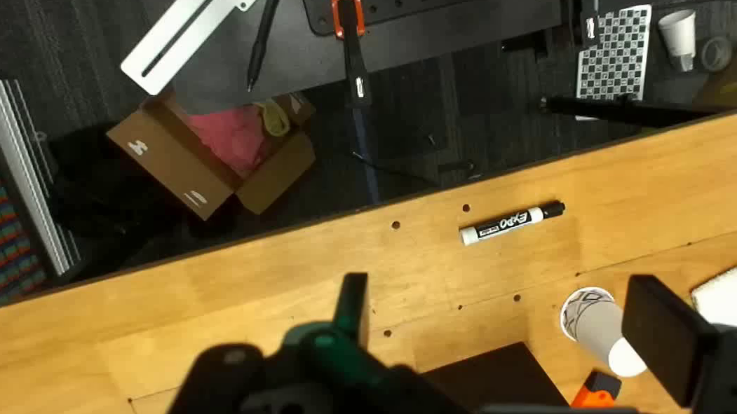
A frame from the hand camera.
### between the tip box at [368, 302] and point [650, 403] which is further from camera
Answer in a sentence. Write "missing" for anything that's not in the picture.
missing

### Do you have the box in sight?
Yes.

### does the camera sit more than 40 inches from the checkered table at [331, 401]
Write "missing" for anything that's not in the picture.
missing

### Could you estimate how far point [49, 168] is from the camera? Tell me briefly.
Estimated at 54.6 inches.

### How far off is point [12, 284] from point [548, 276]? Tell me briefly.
Approximately 47.2 inches.

